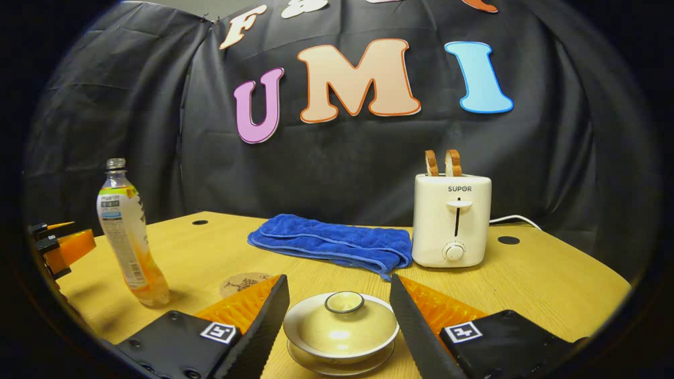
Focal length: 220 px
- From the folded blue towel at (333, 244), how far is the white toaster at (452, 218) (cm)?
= 22.6
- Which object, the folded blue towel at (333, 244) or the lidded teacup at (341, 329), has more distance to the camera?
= folded blue towel
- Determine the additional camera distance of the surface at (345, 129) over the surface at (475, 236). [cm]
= 34.9
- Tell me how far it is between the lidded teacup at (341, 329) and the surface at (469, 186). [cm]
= 28.6
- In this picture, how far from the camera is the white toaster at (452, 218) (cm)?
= 30.3
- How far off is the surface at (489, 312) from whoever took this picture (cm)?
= 17.6
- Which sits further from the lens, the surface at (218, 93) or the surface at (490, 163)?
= surface at (218, 93)
